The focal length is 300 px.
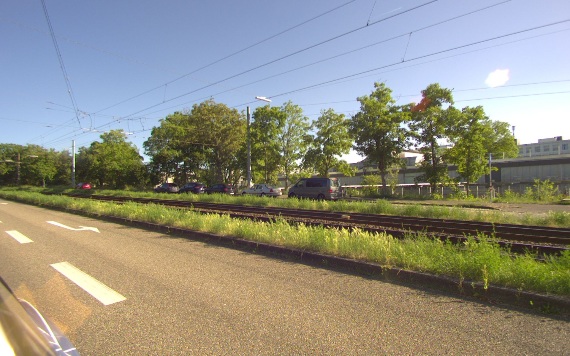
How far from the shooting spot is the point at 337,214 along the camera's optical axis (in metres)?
12.8

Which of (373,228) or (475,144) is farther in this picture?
(475,144)

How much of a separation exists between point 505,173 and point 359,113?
26.9 meters

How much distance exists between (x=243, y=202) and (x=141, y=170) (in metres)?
53.3

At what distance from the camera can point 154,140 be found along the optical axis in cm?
4578

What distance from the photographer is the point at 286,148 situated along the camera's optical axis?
133 feet

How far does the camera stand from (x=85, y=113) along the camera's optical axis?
25.1 meters

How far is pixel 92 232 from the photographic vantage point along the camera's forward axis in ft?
29.4

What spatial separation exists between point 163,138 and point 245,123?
14018 millimetres

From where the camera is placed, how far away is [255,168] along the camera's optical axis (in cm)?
4876

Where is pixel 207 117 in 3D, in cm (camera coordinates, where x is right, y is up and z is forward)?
(-949, 749, 3858)

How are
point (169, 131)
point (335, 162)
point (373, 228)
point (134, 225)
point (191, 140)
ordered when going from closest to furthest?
point (373, 228), point (134, 225), point (335, 162), point (191, 140), point (169, 131)

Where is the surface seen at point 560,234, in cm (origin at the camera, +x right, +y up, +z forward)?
(781, -155, 826)

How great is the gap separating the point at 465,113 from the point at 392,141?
638cm

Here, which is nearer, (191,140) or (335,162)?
(335,162)

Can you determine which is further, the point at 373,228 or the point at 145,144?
the point at 145,144

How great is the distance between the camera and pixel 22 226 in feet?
35.1

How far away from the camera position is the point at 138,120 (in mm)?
25880

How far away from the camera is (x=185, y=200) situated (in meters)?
22.9

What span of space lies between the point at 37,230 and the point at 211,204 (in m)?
10.8

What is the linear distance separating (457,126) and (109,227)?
24620 millimetres

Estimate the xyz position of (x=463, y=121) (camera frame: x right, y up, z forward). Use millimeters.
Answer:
(15728, 4668, 25460)

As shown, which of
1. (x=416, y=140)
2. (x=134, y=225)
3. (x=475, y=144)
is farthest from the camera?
(x=416, y=140)
